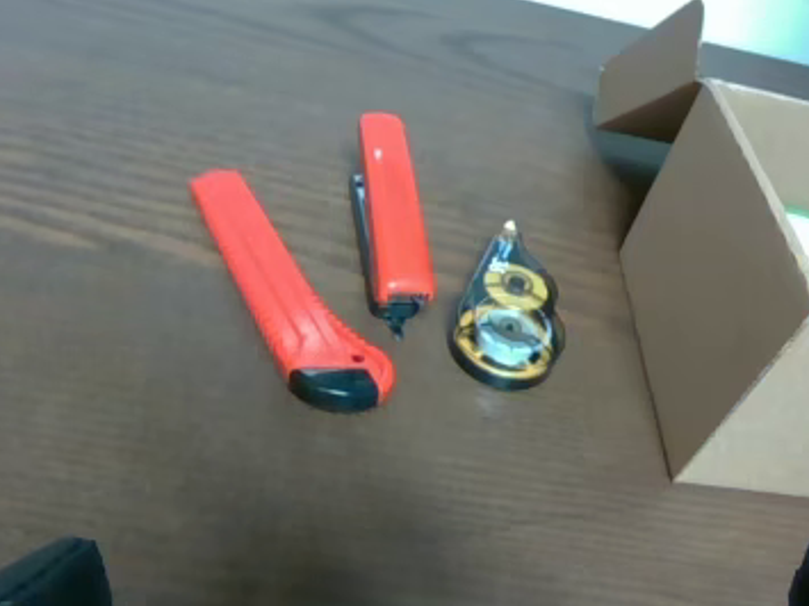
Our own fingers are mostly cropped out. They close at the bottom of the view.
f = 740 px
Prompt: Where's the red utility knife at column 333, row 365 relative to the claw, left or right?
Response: left

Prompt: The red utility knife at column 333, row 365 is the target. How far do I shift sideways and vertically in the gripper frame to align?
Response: left: 3.9 centimeters, down: 6.0 centimeters

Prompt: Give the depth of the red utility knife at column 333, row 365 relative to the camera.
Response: roughly 26.7 centimeters

